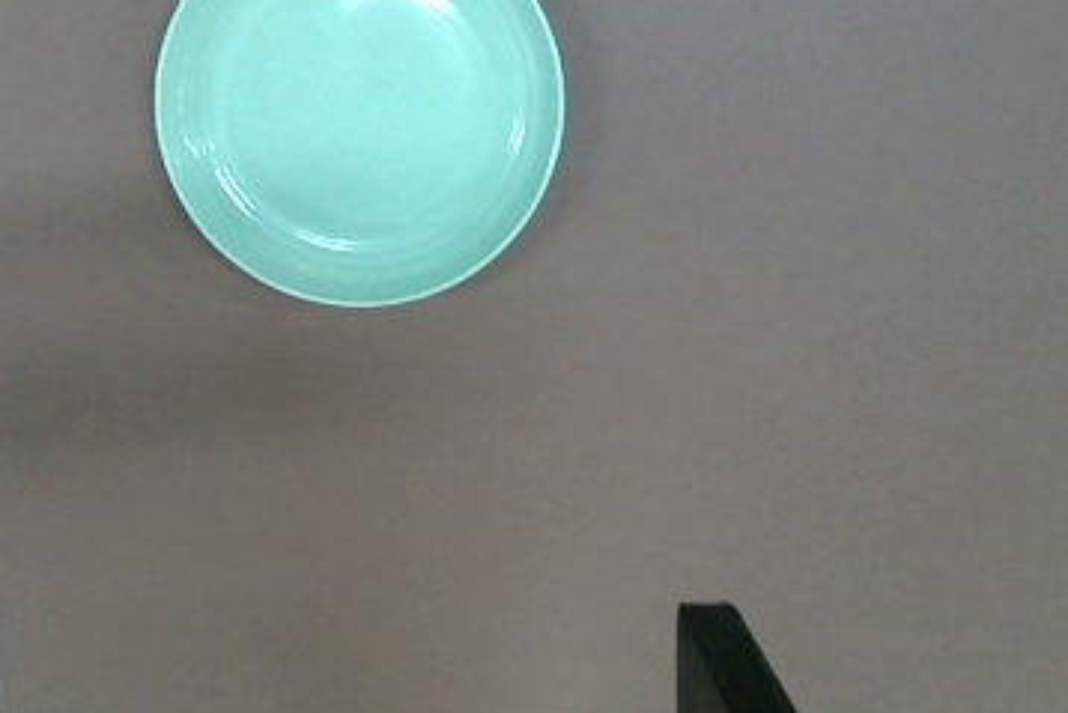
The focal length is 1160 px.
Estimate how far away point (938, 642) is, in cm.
62.7
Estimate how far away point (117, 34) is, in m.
0.580
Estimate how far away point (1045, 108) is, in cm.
57.6
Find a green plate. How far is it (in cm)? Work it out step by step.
Location: (362, 102)
Edge pixels: (153, 101), (565, 101)
Span in the image = 565 - 153 = 412 px
True span ≈ 20.0 cm
Depth = focal length × true span / span in the image = 1160 × 20.0 / 412 = 56.3 cm
